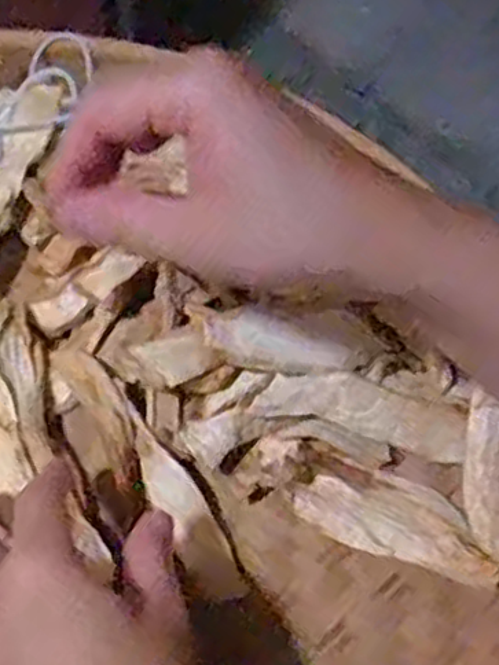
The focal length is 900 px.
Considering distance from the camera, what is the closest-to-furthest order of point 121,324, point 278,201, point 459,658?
point 278,201
point 459,658
point 121,324

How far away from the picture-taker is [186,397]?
43.0 centimetres

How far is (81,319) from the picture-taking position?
443mm

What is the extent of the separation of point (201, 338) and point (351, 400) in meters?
0.07

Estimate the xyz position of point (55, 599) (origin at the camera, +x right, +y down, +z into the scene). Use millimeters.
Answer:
(-64, 88, 288)

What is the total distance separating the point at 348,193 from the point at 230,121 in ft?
0.15

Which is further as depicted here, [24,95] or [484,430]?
[24,95]

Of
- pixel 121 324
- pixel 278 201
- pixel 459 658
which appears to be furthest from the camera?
pixel 121 324

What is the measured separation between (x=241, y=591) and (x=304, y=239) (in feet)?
0.56

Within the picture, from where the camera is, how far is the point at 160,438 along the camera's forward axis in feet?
1.36

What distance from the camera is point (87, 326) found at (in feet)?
1.45

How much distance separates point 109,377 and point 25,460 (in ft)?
0.19

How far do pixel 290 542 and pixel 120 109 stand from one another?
21.0 centimetres

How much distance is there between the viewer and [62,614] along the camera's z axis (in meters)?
0.28

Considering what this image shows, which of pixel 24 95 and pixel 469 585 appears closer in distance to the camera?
pixel 469 585

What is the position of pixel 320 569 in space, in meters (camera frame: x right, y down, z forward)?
(0.033, 0.108, 0.409)

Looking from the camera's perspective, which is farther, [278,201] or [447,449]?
[447,449]

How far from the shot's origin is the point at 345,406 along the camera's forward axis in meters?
0.41

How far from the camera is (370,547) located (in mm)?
411

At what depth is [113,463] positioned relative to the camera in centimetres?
40.7

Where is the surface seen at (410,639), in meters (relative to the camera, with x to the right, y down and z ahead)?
(0.073, 0.139, 0.405)

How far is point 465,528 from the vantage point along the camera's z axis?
0.42m
